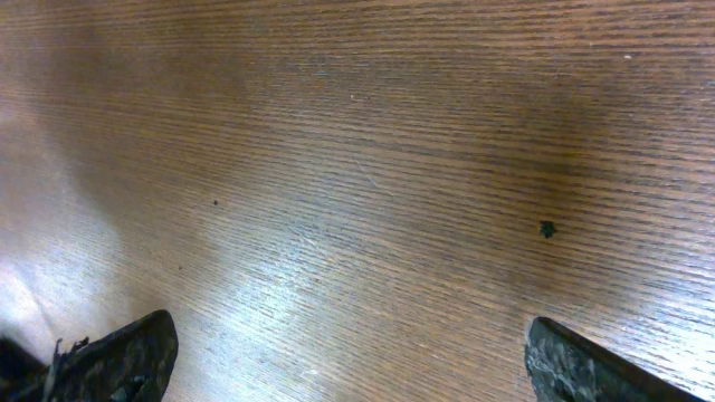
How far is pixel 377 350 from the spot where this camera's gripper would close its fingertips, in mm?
56

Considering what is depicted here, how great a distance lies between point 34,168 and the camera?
267mm

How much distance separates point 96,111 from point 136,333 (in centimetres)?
18.8

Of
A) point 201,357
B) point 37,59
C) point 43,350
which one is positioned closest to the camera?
point 201,357

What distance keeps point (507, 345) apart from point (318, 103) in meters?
0.11

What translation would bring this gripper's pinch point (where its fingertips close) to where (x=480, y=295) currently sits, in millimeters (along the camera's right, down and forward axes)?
(42, -3, 25)

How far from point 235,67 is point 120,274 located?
0.17 meters

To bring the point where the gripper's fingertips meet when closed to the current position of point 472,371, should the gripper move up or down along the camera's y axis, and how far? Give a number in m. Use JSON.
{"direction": "down", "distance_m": 0.025}

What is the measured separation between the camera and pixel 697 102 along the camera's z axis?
0.09m

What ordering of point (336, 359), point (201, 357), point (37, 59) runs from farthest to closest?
1. point (37, 59)
2. point (201, 357)
3. point (336, 359)

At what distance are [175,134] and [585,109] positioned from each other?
17.3 centimetres

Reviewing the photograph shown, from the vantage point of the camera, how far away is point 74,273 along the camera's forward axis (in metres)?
0.27

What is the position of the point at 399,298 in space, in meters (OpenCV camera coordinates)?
(0.017, 0.037, 0.135)

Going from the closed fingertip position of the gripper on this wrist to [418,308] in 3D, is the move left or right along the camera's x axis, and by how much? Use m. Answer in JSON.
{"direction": "right", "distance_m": 0.023}

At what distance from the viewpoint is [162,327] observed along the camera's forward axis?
0.09 m

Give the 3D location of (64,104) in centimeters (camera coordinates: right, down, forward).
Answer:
(-18.5, -6.1, 22.9)

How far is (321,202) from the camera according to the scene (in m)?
0.14

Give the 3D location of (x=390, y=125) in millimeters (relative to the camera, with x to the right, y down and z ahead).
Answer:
(12, -25, 124)

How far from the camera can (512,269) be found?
0.370 ft

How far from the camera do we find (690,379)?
0.10 m

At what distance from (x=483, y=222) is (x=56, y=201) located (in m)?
0.29

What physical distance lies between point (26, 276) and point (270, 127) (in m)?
0.32

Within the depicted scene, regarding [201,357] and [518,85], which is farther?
[201,357]

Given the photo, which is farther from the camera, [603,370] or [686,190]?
[686,190]

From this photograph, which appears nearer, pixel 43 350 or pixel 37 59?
pixel 37 59

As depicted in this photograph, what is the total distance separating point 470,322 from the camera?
123mm

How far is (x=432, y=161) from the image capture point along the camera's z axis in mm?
119
